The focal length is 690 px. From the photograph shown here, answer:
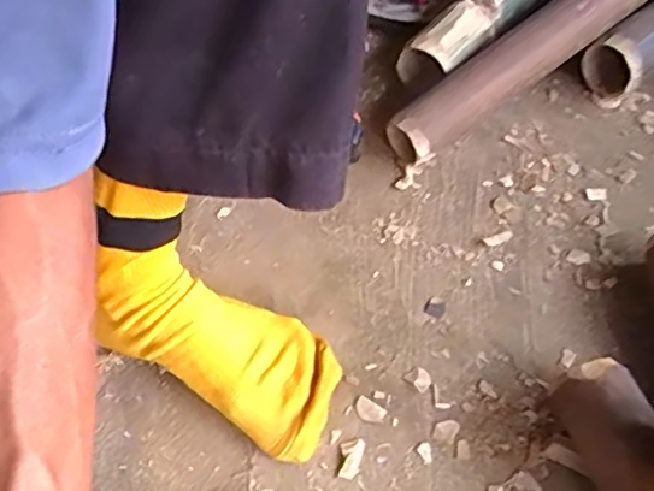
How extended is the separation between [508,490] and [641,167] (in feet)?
0.97

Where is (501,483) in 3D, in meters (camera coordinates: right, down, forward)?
(0.112, 0.153, 0.446)

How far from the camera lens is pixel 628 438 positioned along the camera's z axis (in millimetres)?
406

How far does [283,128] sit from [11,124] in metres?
0.13

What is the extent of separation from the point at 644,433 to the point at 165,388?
31.0 centimetres

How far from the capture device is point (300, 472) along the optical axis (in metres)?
0.45

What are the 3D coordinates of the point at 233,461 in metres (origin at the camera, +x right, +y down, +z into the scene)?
(-0.064, 0.146, 0.459)

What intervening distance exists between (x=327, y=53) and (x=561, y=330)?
29.0 cm

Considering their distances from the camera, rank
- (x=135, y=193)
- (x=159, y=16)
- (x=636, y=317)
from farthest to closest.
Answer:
(x=636, y=317) > (x=135, y=193) > (x=159, y=16)

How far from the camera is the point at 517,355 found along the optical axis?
1.628 ft

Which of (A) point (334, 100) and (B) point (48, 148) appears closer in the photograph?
(B) point (48, 148)

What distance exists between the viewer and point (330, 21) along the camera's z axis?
31.3 cm

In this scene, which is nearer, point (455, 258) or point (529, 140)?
point (455, 258)

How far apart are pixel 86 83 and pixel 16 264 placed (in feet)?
0.24

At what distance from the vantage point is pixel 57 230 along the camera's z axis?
27.2 cm

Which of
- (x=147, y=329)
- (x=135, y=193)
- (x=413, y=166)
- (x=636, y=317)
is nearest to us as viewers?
(x=135, y=193)

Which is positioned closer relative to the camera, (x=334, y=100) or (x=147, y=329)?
(x=334, y=100)

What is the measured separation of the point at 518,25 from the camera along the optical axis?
61.2cm

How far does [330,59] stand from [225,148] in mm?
73

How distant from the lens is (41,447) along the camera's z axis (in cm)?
24.0

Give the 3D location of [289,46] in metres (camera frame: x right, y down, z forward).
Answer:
(-0.018, -0.091, 0.320)

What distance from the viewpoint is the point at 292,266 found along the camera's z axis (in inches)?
21.50

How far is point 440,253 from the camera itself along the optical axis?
548 millimetres
